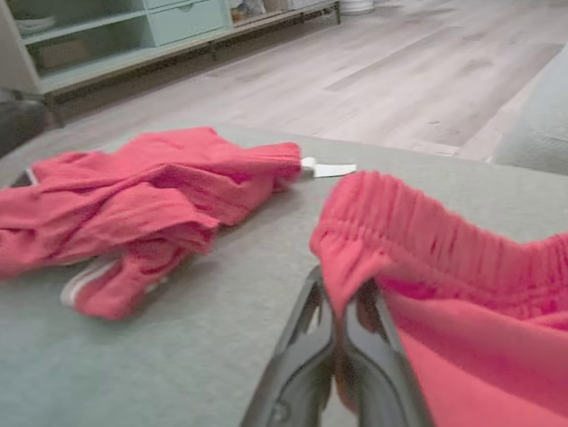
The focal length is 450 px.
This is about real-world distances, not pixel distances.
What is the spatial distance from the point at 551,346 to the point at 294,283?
0.464ft

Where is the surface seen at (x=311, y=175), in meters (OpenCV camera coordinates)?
(0.023, -0.031, 0.362)

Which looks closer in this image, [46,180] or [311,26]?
[46,180]

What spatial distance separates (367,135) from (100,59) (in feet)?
4.31

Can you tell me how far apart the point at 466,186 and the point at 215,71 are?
2130 millimetres

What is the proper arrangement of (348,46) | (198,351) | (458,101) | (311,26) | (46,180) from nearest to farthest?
1. (198,351)
2. (46,180)
3. (458,101)
4. (348,46)
5. (311,26)

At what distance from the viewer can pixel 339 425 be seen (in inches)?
6.44

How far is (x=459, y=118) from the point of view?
1370mm

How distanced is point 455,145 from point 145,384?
3.848ft

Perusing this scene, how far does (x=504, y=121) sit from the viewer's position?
1.29 meters

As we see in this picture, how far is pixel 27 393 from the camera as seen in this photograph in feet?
0.73

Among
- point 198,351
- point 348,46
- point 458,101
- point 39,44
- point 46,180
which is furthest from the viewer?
point 348,46

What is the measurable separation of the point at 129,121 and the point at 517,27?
1.96 metres

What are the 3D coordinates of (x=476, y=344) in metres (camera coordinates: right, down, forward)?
(0.057, 0.039, 0.126)

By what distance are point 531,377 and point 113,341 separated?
19.8cm

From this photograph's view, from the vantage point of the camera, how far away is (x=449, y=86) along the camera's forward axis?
1.64 m

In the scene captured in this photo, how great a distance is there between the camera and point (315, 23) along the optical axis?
120.84 inches

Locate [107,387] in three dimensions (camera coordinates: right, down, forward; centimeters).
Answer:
(-8.2, 8.1, 21.2)

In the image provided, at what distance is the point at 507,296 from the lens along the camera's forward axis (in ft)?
0.48

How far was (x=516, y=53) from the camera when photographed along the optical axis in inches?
73.22

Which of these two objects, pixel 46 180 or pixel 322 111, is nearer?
pixel 46 180

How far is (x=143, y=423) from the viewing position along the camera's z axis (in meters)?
0.19

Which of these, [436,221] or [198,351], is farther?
[198,351]
